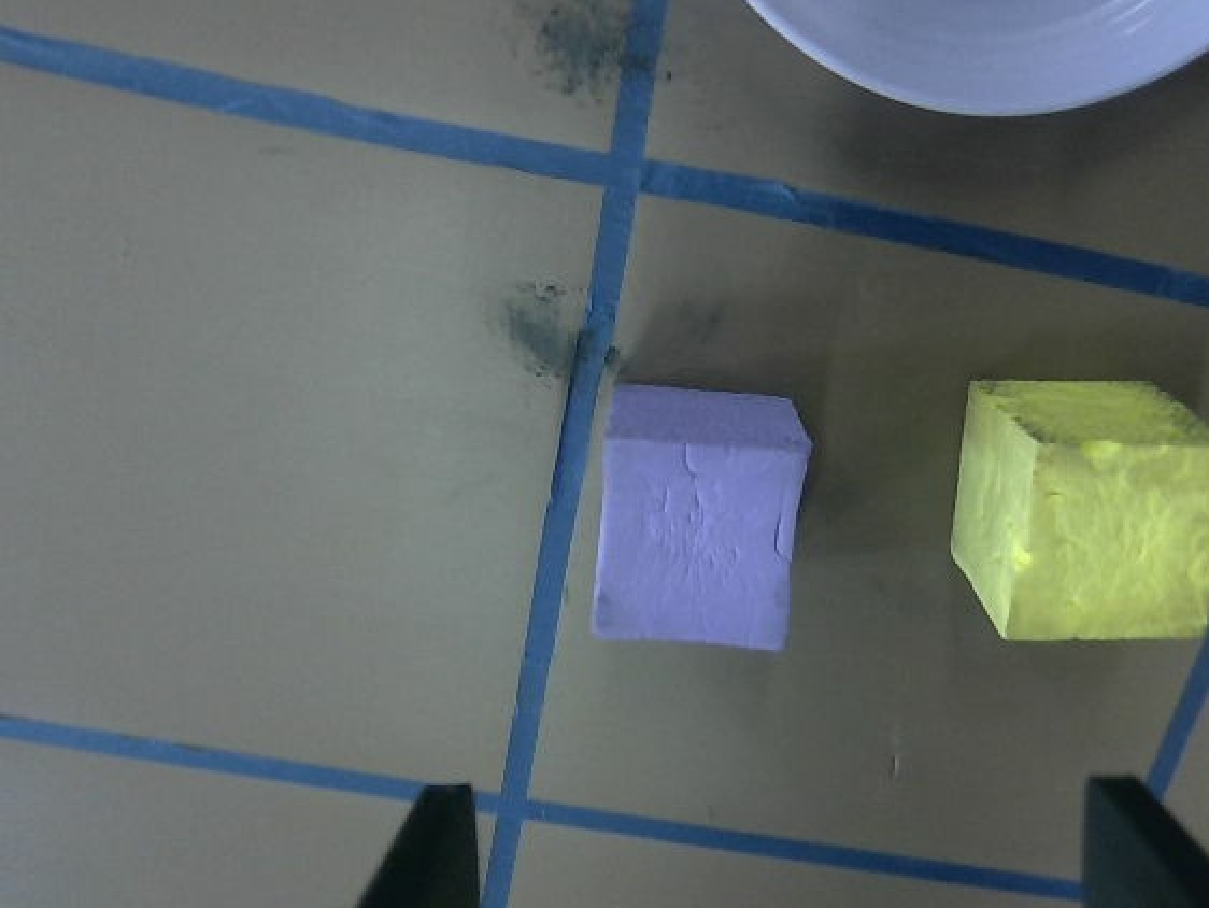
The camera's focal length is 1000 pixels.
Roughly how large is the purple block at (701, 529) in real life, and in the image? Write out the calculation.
True span ~ 7.7 cm
Edge pixels: (693, 639), (711, 393)
Apparent span = sqrt((711 - 693)**2 + (639 - 393)**2) = 247 px
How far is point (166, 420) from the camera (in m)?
0.325
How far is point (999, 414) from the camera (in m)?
0.301
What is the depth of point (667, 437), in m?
0.272
